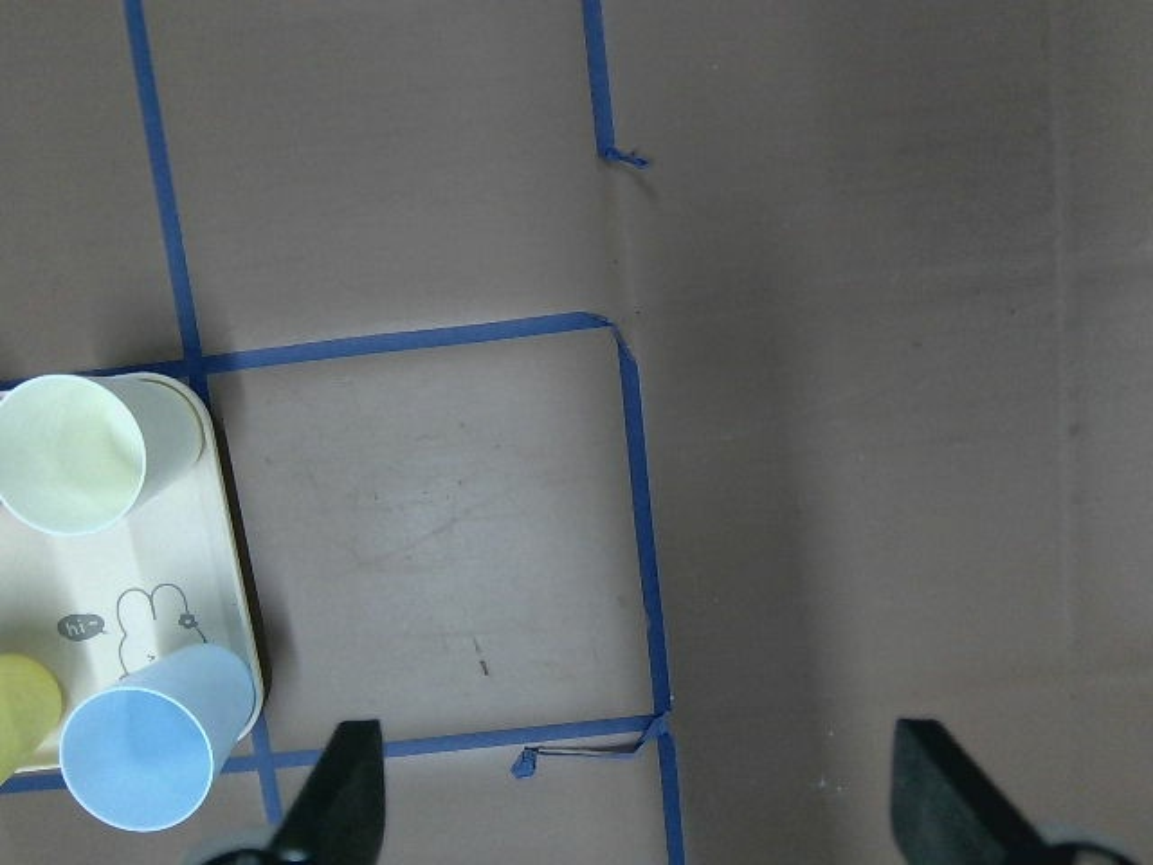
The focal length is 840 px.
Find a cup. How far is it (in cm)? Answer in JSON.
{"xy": [146, 746], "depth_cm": 46.3}
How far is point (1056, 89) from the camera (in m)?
0.441
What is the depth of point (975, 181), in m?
0.448
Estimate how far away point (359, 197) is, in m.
0.452
